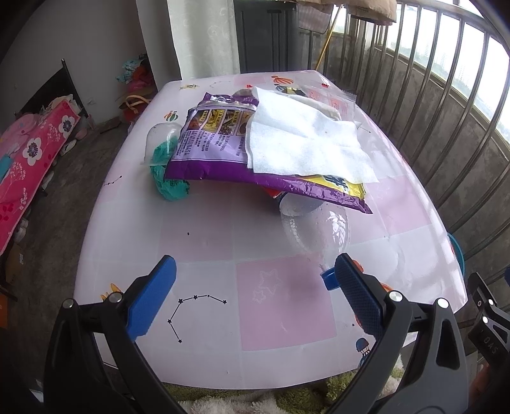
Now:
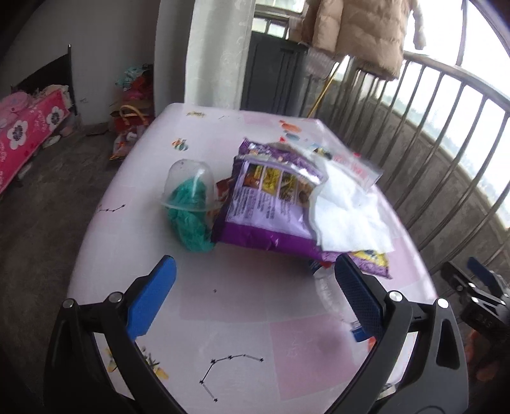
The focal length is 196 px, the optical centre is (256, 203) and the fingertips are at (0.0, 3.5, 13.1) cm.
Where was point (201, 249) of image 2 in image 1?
[172, 195]
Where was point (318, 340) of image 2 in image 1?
[288, 284]
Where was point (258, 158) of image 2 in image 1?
[207, 104]
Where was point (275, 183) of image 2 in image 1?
[218, 121]
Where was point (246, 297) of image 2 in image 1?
[215, 237]
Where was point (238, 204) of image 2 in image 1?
[180, 145]
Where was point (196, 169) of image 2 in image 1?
[168, 130]
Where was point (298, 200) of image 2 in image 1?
[239, 131]
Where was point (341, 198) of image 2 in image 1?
[288, 123]
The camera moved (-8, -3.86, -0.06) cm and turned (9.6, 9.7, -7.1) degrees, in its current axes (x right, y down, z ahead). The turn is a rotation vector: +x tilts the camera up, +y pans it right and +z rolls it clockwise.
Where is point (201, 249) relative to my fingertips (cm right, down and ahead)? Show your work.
Match in image 1: (172, 195)
Lens distortion: small
Corrected for the turn = (172, 195) rotated by (-9.6, -9.7, 7.1) degrees = (129, 215)
Shift in x = 129 - 201 = -72 px
Pixels from centre = 129 - 256 = -127 px
Depth = (focal length * move right - pixels from centre * move ahead) / shift = (196 * (-8) - (-127) * (-0.06)) / (-72) = (-1568 - 7.62) / (-72) = -1575.62 / (-72) = 21.9 cm
Right of the camera ≈ -6.4 cm
Down from the camera ≈ 5.4 cm
Offset = (right, down, depth) - fingertips = (-6.4, 5.4, 21.9) - (0.0, 3.5, 13.1) = (-6.4, 1.9, 8.8) cm
Would the fingertips close on that exact spot? no
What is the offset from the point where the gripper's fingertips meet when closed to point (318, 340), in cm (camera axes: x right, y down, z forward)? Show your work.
Match in image 1: (288, 284)
Lens distortion: too large to triangulate
Depth by eye ≈ 17.3 cm
Right of the camera ≈ 7.1 cm
Down from the camera ≈ 15.5 cm
Offset = (right, down, depth) - fingertips = (7.1, 15.5, 17.3) - (0.0, 3.5, 13.1) = (7.1, 12.0, 4.2) cm
Would the fingertips close on that exact spot? no
